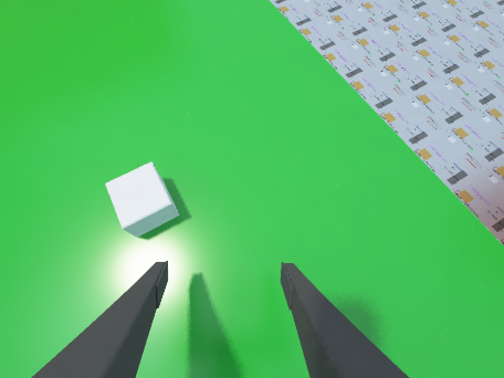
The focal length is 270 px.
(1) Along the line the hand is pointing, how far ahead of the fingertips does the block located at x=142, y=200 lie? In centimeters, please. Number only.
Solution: 4.3
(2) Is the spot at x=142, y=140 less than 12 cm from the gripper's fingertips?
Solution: No
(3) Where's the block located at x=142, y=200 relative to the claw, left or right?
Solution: left
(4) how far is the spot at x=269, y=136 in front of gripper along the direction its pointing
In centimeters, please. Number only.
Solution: 12.0
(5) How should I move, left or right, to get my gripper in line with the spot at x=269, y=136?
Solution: right
